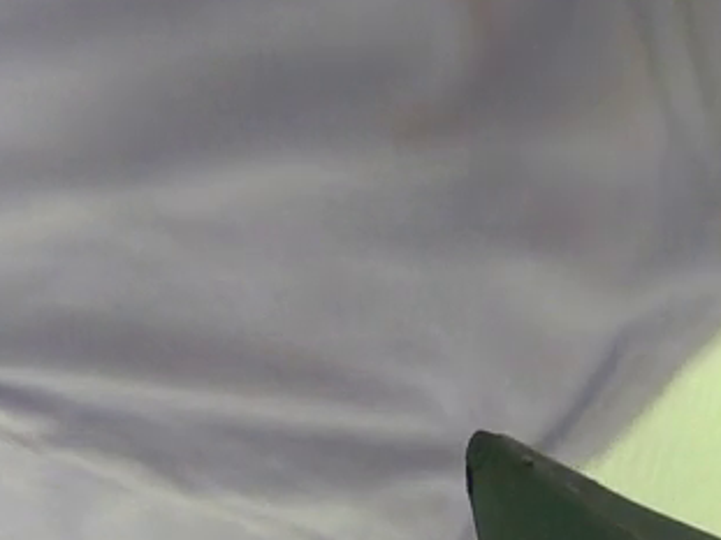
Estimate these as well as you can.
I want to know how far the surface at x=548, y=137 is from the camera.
approximately 18.0 cm

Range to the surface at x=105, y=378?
approximately 22.1 cm

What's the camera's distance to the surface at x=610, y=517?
approximately 10.7 cm

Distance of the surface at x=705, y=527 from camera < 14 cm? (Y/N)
N

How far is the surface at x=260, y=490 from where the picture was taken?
approximately 23.6 cm

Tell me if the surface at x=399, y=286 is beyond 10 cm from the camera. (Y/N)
Y

